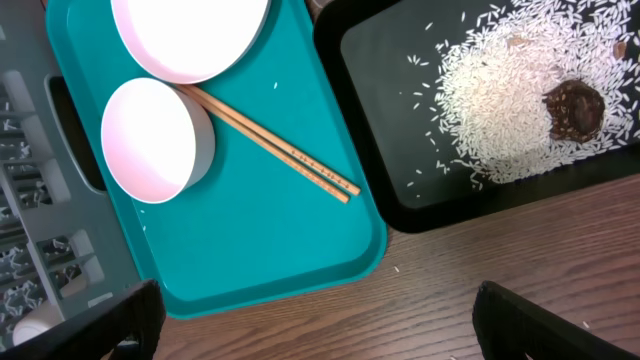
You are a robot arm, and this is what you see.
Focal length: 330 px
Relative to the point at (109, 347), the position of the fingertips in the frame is higher.
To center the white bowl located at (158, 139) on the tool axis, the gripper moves 17.0 cm left and 3.4 cm down.
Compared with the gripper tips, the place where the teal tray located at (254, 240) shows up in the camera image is higher.
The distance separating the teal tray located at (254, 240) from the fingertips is 25.5 cm.
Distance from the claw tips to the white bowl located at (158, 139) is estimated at 30.9 cm.
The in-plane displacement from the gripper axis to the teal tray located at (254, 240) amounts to 6.7 cm left and 12.9 cm down.
